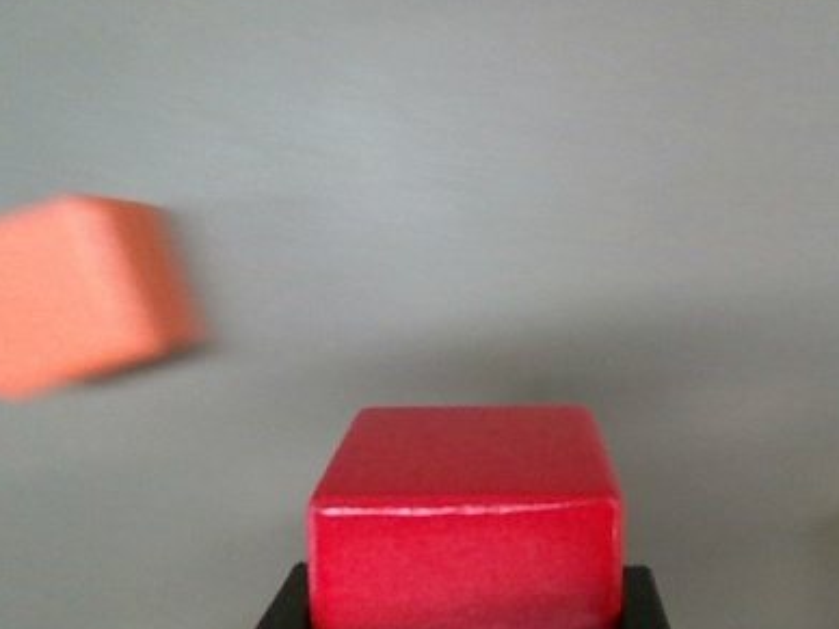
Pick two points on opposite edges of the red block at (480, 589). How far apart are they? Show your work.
Physical size ≈ 4.9 cm
Edge pixels: (310, 589), (621, 589)
Size in the image = 621 - 310 = 311 px
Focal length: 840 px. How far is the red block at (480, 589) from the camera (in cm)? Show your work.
Depth = focal length × physical size / size in the image = 840 × 4.9 / 311 = 13.2 cm
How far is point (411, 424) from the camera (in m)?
0.166
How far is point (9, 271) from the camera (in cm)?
24.5
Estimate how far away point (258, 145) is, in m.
0.293
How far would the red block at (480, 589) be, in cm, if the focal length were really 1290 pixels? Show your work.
Depth = focal length × physical size / size in the image = 1290 × 4.9 / 311 = 20.3 cm
